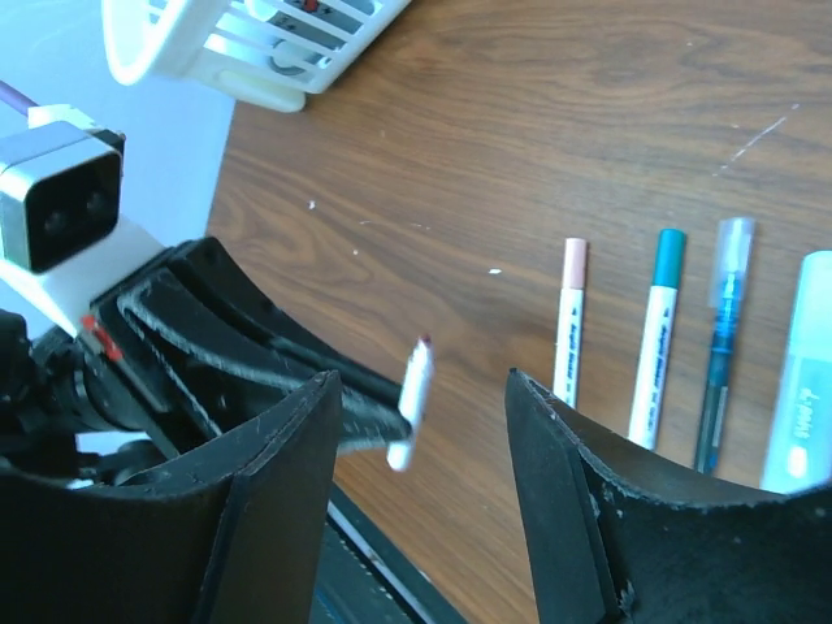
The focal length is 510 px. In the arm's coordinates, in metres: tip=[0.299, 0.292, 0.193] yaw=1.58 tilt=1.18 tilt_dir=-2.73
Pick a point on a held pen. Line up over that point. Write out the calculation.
Held pen: at (415, 391)
Where the gripper would land: (640, 386)
Gap right in the image ≈ -0.043 m
Gap up in the image ≈ -0.003 m
Image right, in the arm's axes = (cos(yaw), sin(yaw)) = (cos(1.58), sin(1.58)) = (-0.009, 1.000)
Image up, in the arm's axes = (-sin(yaw), cos(yaw)) = (-1.000, -0.009)
Move = gap right × image right + gap up × image up = -0.043 × (-0.009, 1.000) + (-0.003) × (-1.000, -0.009) = (0.003, -0.043) m
Goal = tip + move = (0.299, 0.292) + (0.003, -0.043) = (0.302, 0.249) m
Distance to move = √(0.003² + (-0.043)²) = 0.043 m
Lined up already (within 0.02 m)? 0.043 ≥ 0.02, so no
